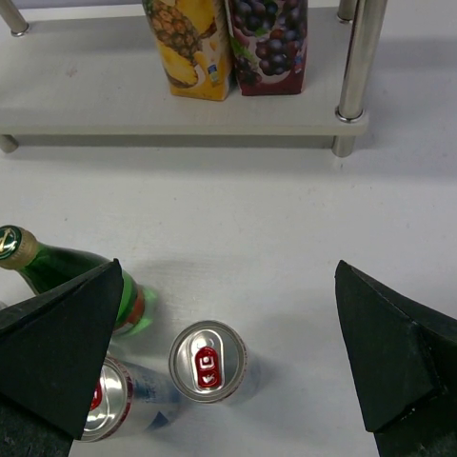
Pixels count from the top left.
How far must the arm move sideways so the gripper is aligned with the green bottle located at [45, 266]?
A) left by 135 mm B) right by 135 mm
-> A
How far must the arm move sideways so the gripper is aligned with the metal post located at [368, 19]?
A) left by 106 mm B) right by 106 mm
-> B
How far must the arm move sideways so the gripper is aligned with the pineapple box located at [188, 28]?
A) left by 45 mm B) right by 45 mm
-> A
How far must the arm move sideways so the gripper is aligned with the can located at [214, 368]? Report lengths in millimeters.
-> left by 11 mm
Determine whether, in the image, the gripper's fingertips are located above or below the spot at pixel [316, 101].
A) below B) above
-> A
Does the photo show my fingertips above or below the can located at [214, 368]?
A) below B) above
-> B
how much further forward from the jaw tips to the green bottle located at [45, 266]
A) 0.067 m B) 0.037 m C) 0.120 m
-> A
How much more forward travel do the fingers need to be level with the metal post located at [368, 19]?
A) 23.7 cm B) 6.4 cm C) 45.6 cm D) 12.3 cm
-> A
